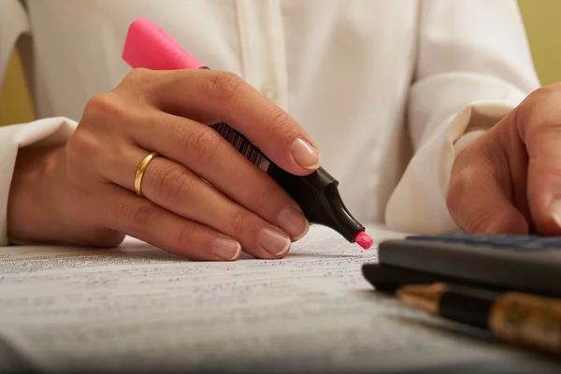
In this image, the depth of the gold ring is roughly 13.3 in.
